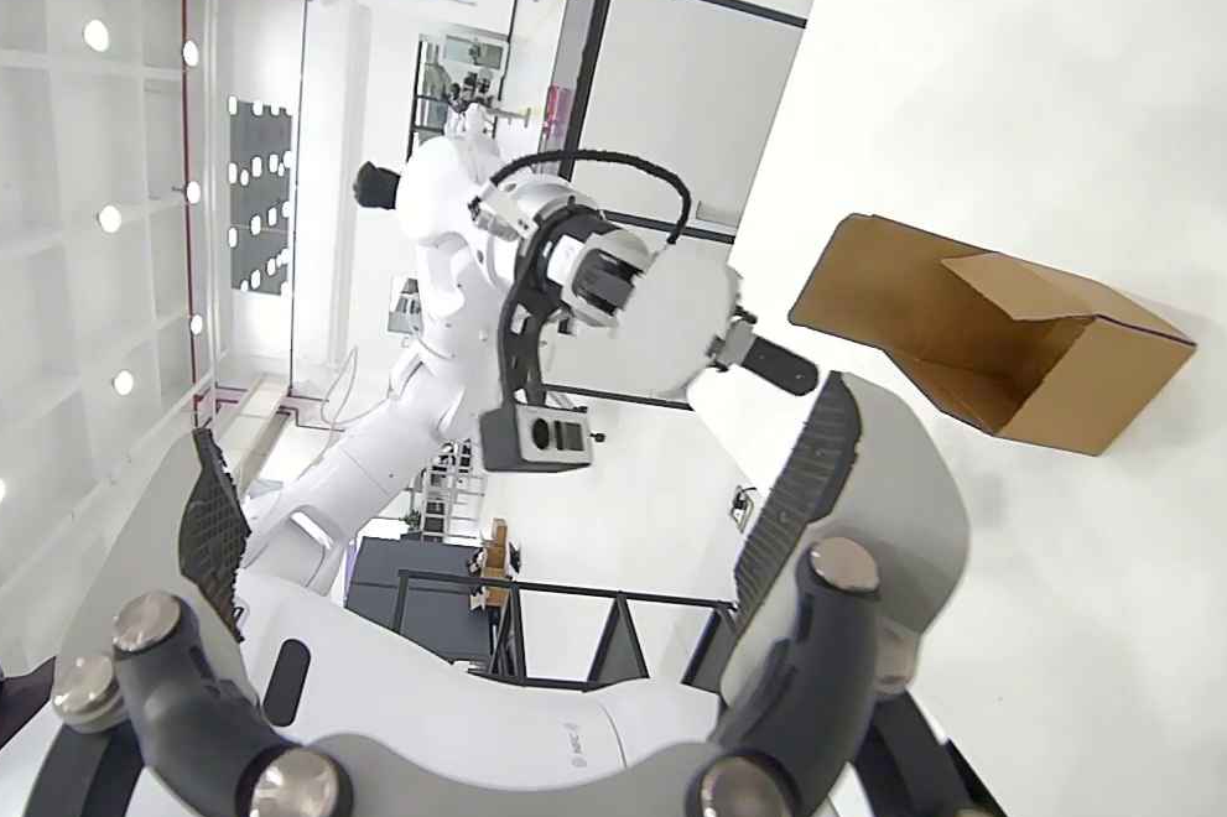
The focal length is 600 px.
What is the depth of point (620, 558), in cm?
293.1
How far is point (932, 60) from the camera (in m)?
0.499
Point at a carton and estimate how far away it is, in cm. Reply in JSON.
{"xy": [1003, 348], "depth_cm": 38.6}
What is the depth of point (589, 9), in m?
0.945
